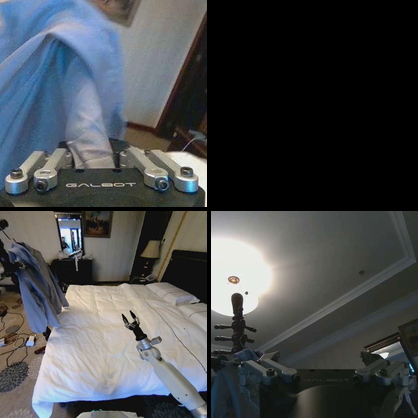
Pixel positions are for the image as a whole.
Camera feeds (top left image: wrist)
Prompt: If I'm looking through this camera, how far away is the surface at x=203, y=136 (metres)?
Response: Its depth is about 2.578 metres.

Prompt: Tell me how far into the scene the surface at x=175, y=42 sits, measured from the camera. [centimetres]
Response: Approximately 364.5 centimetres.

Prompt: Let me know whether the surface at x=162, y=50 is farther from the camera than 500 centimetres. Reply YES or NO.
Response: NO.

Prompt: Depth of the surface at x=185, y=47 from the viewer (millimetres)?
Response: The surface at x=185, y=47 sits about 3722 millimetres away.

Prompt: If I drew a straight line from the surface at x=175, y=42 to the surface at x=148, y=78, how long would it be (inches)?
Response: That's roughly 24.6 inches.

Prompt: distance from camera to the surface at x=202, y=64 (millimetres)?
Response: The surface at x=202, y=64 sits about 3689 millimetres away.

